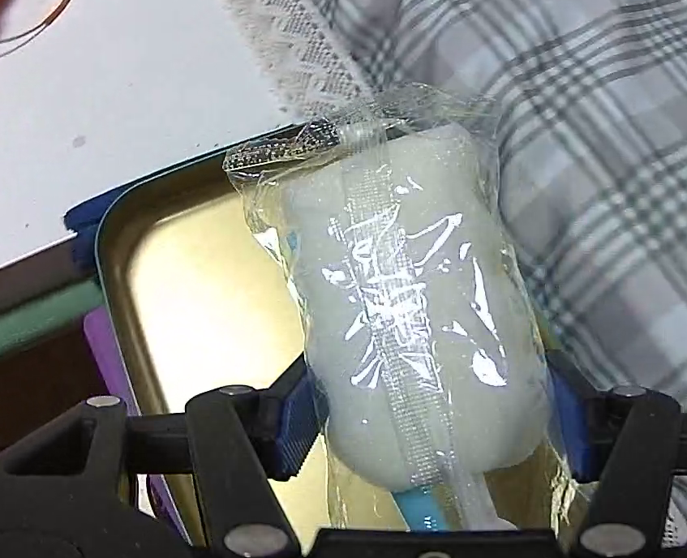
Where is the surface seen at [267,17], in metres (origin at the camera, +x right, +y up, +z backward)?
(-0.063, 0.198, -0.432)

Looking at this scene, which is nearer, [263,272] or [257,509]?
[257,509]

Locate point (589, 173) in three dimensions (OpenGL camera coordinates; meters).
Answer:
(0.128, 0.054, -0.293)

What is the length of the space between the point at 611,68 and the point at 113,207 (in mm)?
291

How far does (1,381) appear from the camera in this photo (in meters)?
0.577

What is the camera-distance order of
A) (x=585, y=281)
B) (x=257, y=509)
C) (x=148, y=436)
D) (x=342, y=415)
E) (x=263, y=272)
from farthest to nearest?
(x=263, y=272)
(x=585, y=281)
(x=342, y=415)
(x=148, y=436)
(x=257, y=509)

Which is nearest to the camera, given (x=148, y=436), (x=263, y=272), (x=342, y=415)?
(x=148, y=436)

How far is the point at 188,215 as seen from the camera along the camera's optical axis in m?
0.349

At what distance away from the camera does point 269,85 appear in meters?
0.409

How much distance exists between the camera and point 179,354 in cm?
31.6

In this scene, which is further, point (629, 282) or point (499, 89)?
point (499, 89)

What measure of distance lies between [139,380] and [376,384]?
0.204m

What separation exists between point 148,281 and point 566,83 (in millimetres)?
260

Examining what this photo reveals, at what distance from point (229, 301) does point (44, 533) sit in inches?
10.54

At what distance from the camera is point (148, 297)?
1.079ft

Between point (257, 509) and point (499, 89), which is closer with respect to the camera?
point (257, 509)

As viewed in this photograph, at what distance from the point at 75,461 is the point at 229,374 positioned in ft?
0.736

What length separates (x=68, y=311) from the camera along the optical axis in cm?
39.3

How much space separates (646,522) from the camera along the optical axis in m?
0.061

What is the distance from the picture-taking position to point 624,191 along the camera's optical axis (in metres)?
0.283

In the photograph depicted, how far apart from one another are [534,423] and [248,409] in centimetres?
6.2

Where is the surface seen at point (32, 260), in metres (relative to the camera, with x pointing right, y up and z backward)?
(-0.205, 0.007, -0.359)

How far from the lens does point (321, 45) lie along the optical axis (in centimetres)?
41.1
